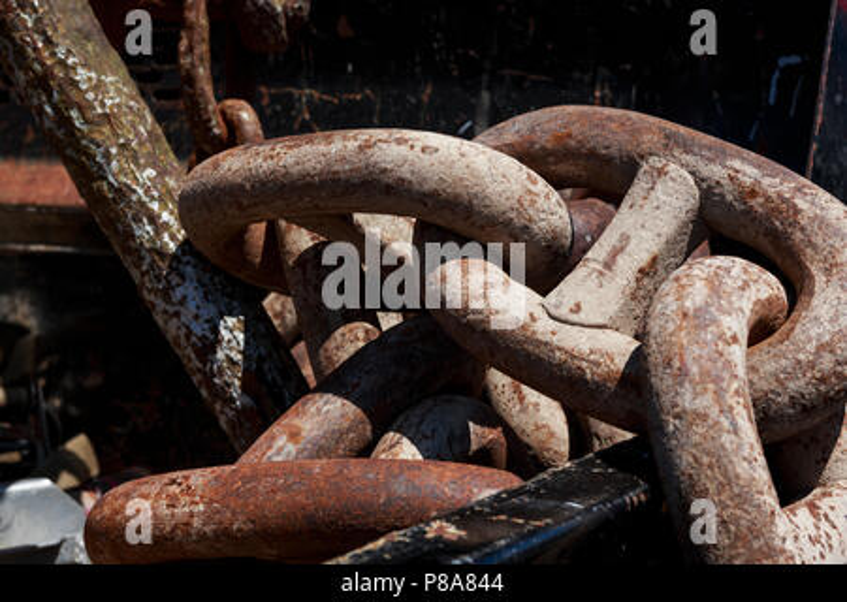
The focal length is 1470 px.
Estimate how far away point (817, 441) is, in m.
1.08
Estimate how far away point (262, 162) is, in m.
1.20
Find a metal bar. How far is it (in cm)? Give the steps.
Location: (533, 518)
Edge pixels: (334, 563), (654, 484)
Span in the image = √((654 − 334)² + (563 − 484)²) = 330 px
Physical span ≈ 20.8 cm
Depth = focal length × physical span ÷ span in the image = 1470 × 20.8 ÷ 330 = 92.7 cm
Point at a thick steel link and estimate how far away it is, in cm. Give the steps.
Location: (281, 508)
Edge pixels: (85, 531), (518, 482)
Span in the image = √((518 − 85)² + (531 − 482)²) = 436 px
Physical span ≈ 31.7 cm
Depth = focal length × physical span ÷ span in the image = 1470 × 31.7 ÷ 436 = 106.9 cm
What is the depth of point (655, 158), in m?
1.22
